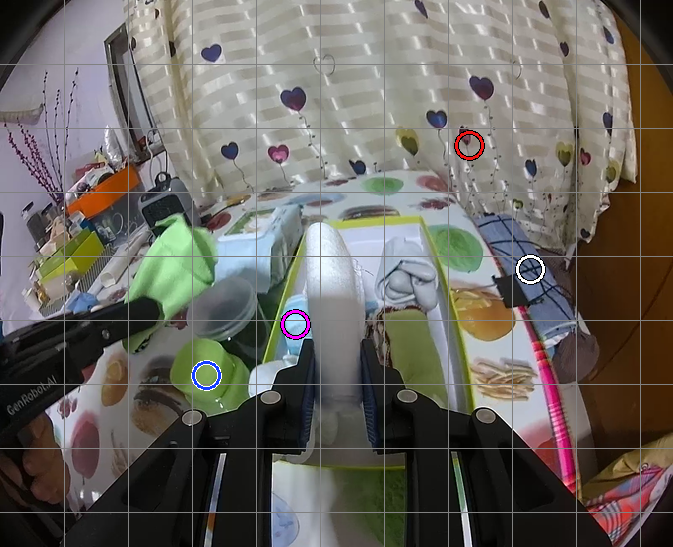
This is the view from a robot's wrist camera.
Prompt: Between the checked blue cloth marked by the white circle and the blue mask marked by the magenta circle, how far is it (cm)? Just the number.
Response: 54.7

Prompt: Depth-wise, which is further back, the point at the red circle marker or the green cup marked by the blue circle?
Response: point at the red circle marker

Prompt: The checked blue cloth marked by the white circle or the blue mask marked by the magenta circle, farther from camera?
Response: checked blue cloth

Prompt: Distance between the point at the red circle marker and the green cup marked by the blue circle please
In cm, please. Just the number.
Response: 67.6

